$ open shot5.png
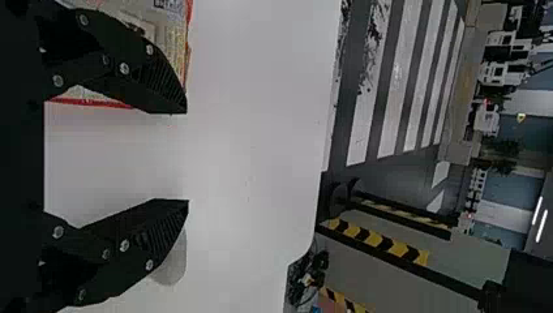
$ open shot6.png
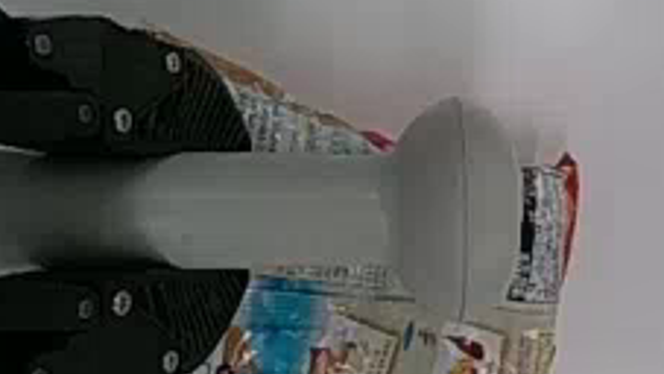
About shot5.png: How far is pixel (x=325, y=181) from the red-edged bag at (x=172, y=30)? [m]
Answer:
2.09 metres
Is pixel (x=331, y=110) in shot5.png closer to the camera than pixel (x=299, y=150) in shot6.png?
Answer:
no
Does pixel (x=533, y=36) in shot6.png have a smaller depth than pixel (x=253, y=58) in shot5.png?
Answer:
yes
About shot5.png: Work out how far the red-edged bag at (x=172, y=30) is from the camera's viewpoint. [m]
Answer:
0.26 metres
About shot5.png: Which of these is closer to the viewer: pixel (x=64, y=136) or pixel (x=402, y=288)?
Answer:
pixel (x=64, y=136)
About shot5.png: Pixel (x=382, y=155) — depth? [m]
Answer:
3.19 metres
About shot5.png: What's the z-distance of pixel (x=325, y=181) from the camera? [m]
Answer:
2.27 metres
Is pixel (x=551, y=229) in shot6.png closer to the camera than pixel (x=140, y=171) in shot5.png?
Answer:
yes
